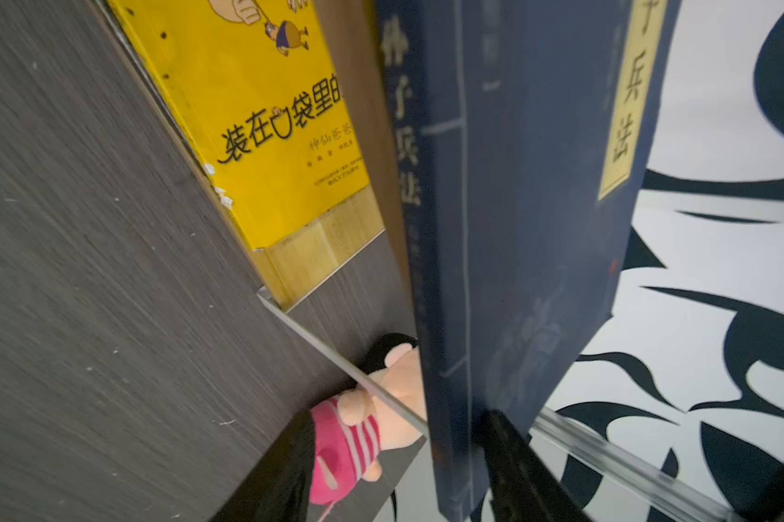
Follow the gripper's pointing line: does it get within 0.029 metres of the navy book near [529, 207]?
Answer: Nope
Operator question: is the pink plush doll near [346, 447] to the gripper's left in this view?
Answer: Yep
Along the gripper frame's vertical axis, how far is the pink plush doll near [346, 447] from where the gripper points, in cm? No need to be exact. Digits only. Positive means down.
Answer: 20
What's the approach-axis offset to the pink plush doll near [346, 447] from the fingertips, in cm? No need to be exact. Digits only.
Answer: 12
